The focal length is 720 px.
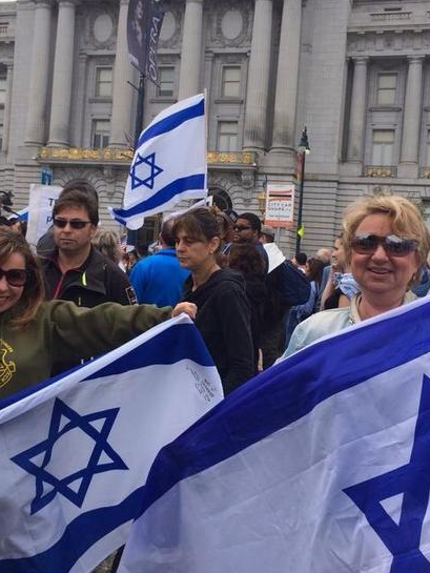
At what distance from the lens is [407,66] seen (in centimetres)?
4282

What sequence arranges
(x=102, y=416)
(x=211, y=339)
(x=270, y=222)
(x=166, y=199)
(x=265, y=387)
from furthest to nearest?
(x=270, y=222), (x=166, y=199), (x=211, y=339), (x=102, y=416), (x=265, y=387)

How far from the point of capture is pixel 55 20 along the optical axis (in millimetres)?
44479

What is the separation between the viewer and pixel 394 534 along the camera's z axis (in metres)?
2.07

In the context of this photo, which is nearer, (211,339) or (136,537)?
(136,537)

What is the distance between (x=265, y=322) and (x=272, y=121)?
3601 centimetres

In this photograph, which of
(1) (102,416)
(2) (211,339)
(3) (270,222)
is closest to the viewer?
(1) (102,416)

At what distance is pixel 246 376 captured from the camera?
3.72 m

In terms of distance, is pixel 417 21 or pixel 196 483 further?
pixel 417 21

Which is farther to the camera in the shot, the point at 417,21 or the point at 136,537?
the point at 417,21

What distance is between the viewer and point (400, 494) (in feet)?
6.90

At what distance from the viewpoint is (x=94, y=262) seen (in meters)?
3.84

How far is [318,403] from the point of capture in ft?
7.38

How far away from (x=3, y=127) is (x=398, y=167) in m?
26.8

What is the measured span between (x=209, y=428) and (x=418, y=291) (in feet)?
12.2

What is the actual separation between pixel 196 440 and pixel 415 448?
701 mm

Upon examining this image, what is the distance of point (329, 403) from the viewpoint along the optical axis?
2234 millimetres

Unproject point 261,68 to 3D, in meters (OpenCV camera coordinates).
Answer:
(2.66, -12.51, 40.96)

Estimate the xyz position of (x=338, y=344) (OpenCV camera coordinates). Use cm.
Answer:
(39, 18, 232)

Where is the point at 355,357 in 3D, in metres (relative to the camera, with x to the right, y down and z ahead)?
(0.44, 0.22, 2.27)

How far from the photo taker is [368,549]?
2086 mm

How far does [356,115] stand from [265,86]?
6.05m

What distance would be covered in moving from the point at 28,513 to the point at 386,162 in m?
42.9
